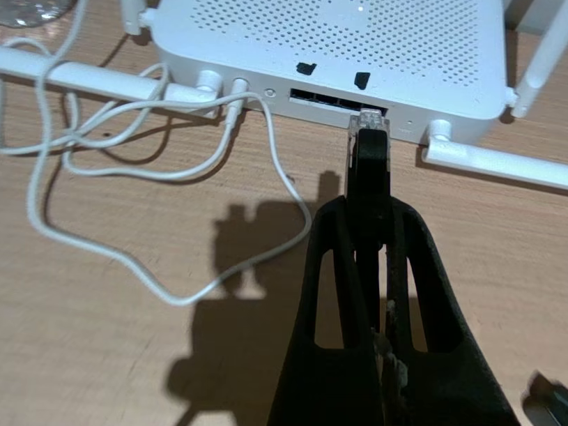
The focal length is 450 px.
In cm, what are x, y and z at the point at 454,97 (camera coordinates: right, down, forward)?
(9.7, -6.5, 25.3)

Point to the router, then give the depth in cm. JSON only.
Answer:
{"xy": [334, 31], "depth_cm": 26.5}

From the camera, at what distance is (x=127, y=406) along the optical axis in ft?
0.69

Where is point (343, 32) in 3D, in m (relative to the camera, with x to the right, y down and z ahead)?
(0.034, -0.103, 0.265)

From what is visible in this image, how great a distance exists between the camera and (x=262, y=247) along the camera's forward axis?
0.24 metres

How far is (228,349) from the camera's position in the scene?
0.712ft

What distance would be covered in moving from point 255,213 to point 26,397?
0.14m

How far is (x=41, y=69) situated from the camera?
246 mm

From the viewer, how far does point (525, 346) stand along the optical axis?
23.1 centimetres

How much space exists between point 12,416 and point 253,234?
135 millimetres

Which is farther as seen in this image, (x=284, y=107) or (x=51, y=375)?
(x=284, y=107)

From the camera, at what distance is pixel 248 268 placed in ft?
0.77

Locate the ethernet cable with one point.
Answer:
(370, 120)

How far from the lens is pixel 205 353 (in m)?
0.22

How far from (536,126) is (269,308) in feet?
0.71

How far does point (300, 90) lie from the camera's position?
0.26 m

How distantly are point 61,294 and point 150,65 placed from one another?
0.471 feet
